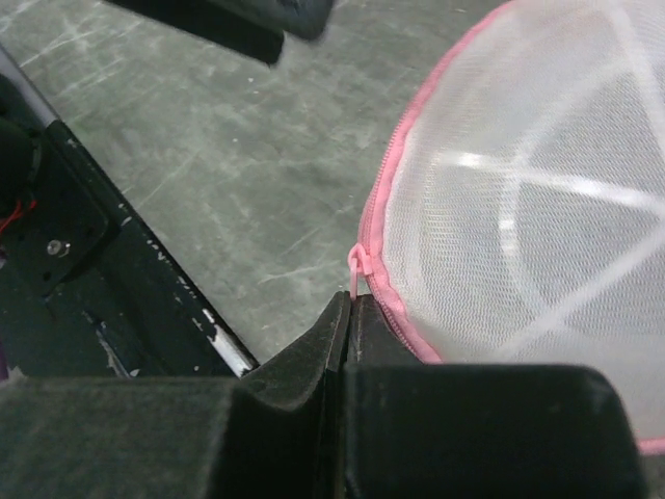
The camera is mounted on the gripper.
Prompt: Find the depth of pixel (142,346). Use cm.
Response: Depth: 28.6 cm.

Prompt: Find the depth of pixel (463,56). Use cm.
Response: Depth: 13.7 cm.

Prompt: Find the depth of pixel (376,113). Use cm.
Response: Depth: 27.4 cm.

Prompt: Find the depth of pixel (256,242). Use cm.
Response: Depth: 28.0 cm.

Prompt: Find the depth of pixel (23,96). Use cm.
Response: Depth: 37.6 cm.

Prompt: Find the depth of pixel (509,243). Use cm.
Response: Depth: 13.3 cm.

